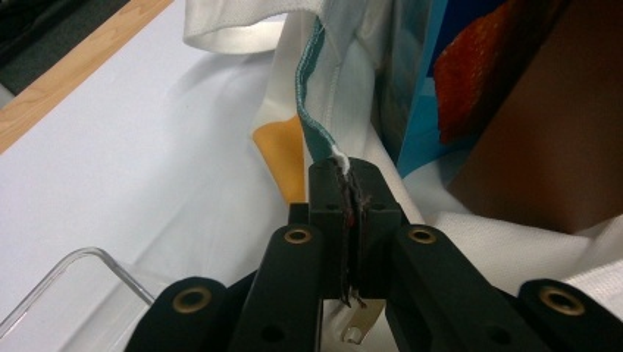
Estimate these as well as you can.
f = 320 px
depth reading for the spot at [66, 316]: 7in
est. distance the spot at [265, 206] to the spot at [600, 50]: 6in
the spot at [504, 210] depth: 6in
distance between the spot at [227, 169] and the spot at [441, 37]: 6in
depth separation the spot at [491, 182] to the spot at [227, 169]: 2in
